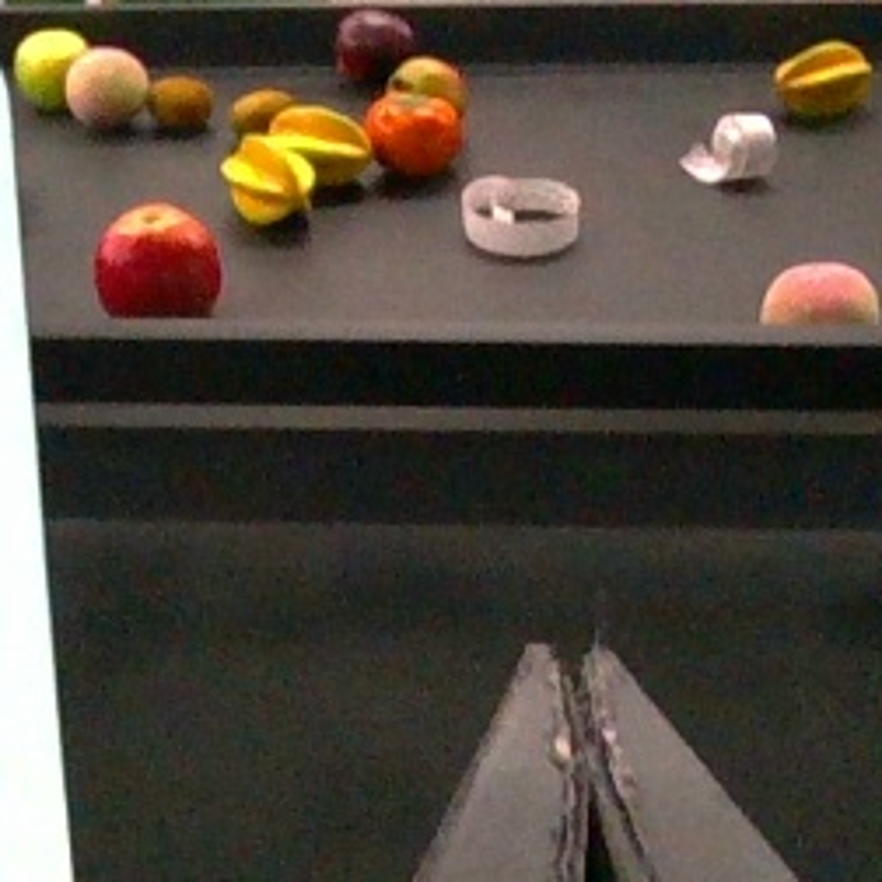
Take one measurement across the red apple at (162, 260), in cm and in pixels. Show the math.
Real span ≈ 8.8 cm
Opposite edges: (96, 260), (218, 260)
Span in pixels = 218 - 96 = 122 px
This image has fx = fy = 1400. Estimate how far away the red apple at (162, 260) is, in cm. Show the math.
Depth = focal length * real span / span in pixels = 1400 * 8.8 / 122 = 101.0 cm
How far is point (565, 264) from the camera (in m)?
1.10
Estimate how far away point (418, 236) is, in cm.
115.0
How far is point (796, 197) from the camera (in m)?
1.19
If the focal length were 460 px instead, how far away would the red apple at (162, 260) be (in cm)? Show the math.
Depth = focal length * real span / span in pixels = 460 * 8.8 / 122 = 33.2 cm
